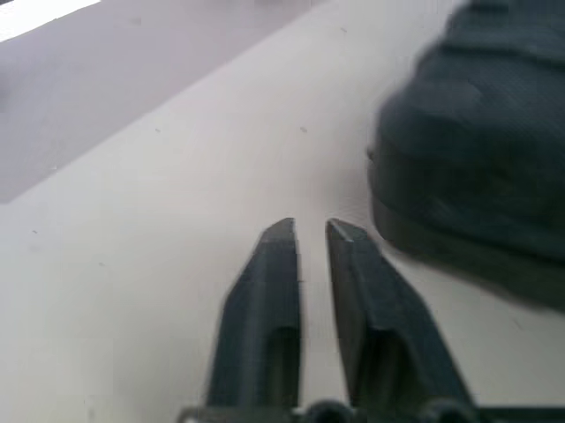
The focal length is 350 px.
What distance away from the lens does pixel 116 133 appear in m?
0.246

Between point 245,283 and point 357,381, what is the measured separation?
0.028m

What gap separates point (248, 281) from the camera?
70mm

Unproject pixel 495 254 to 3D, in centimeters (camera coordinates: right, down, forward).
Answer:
(7.5, 1.5, 12.2)

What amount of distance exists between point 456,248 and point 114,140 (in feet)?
0.727

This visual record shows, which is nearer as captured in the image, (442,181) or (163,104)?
(442,181)

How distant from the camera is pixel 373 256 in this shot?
0.075 meters

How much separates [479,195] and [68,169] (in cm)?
23.6

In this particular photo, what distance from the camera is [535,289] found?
0.396ft

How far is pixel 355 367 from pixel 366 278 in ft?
0.055

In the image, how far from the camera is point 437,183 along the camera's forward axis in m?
0.125

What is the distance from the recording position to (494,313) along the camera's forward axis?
0.121 meters

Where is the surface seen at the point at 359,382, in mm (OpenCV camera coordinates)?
(15, 32, 66)

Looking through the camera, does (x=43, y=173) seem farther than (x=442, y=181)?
Yes

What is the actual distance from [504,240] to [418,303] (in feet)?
0.247

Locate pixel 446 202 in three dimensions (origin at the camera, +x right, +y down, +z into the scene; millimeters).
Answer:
(60, -4, 127)

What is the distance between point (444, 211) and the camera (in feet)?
0.419

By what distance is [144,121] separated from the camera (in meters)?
0.249

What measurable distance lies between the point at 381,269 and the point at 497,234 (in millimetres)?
75

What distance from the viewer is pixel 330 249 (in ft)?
0.288
